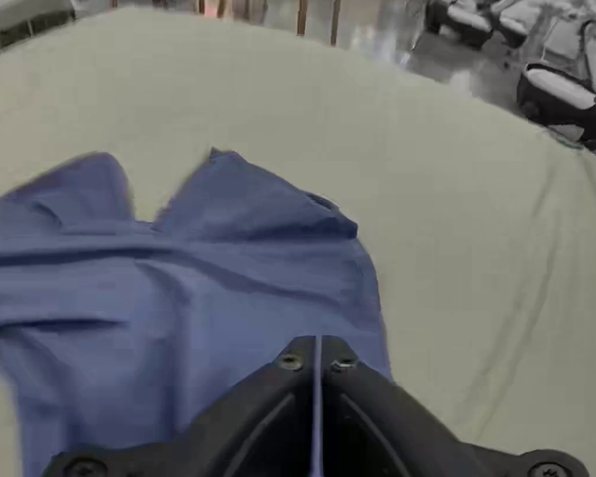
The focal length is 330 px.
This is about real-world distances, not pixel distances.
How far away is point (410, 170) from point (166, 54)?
595mm

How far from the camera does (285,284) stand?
0.23m

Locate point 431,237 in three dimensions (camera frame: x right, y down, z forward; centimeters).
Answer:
(14.8, 0.0, 35.1)

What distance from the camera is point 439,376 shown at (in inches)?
9.73

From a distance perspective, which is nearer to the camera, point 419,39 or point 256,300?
point 256,300

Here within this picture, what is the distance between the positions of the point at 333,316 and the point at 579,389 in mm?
270

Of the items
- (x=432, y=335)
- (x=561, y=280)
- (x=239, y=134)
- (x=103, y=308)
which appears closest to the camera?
(x=103, y=308)

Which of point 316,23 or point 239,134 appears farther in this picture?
point 316,23

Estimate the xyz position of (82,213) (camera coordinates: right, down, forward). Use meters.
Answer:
(-0.227, -0.020, 0.305)

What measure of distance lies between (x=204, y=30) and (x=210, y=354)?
0.89m

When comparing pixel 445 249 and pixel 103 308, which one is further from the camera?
pixel 445 249

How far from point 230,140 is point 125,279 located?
273 millimetres

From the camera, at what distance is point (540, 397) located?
230 mm

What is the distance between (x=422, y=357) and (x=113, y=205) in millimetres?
335

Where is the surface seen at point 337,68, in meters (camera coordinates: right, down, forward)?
(0.083, -0.368, 0.656)

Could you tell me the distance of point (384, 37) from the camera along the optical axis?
2526mm

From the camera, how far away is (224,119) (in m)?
0.47

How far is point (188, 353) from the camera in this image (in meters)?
0.21

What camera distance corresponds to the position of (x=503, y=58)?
2688 millimetres

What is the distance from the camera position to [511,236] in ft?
1.19

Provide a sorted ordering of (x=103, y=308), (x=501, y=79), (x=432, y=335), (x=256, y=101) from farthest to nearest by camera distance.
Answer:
(x=501, y=79)
(x=256, y=101)
(x=432, y=335)
(x=103, y=308)

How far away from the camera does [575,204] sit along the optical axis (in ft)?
1.40

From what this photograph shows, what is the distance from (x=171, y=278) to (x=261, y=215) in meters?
0.13
